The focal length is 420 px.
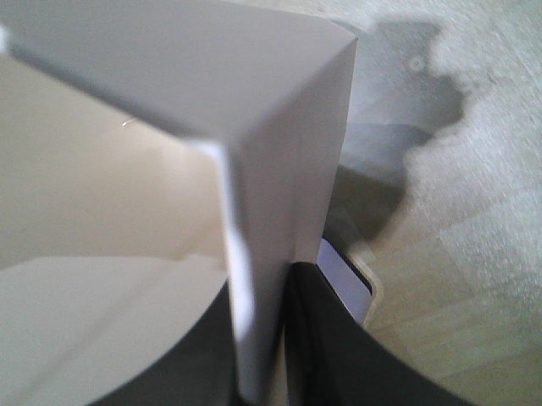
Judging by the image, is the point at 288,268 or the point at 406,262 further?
the point at 406,262

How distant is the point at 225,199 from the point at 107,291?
237mm

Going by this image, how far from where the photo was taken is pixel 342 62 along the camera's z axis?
0.178 meters

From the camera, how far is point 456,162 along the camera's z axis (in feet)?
2.367

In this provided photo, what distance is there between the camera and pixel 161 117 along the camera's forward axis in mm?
73

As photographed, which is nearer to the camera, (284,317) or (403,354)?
(284,317)

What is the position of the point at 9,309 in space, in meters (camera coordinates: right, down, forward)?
(-0.154, 0.071, 0.248)

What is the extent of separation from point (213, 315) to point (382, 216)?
29.13 inches

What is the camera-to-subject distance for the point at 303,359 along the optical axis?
3.66 inches

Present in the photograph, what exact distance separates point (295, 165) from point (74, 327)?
0.656ft

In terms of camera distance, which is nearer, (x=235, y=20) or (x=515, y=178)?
(x=235, y=20)

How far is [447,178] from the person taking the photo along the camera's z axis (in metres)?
0.734

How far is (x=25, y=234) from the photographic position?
1.006ft

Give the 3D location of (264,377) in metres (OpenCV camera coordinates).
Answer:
(-0.001, 0.042, 0.093)

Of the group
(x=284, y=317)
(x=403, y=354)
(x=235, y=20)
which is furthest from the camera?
(x=403, y=354)

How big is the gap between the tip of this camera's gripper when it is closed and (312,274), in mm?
20

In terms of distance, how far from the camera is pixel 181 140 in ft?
0.226

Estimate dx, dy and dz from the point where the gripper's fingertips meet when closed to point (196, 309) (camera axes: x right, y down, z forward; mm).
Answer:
(-51, 52, 167)

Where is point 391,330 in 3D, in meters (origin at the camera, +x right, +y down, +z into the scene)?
(0.239, 0.279, 0.832)

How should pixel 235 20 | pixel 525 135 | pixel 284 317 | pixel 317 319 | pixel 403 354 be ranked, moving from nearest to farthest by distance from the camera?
pixel 317 319
pixel 284 317
pixel 235 20
pixel 525 135
pixel 403 354

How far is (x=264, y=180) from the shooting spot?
8.5 cm

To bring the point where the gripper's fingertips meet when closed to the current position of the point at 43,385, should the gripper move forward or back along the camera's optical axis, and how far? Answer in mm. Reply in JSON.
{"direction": "forward", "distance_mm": 106}

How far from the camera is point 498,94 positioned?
0.678 m

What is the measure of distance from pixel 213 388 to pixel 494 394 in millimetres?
903

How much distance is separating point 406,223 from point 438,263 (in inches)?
3.61

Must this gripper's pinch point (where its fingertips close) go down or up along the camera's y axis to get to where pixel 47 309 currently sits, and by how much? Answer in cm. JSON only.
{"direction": "down", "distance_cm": 4.2}

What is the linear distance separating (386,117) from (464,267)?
30.5 cm
